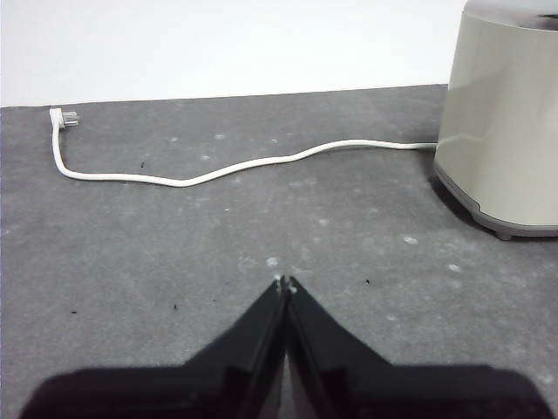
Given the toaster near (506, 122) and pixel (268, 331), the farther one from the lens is the toaster near (506, 122).
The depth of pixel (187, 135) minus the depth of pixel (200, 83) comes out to -6.0 in.
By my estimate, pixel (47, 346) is 10.5 in from the camera.
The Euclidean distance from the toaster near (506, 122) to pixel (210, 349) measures 11.7 in.
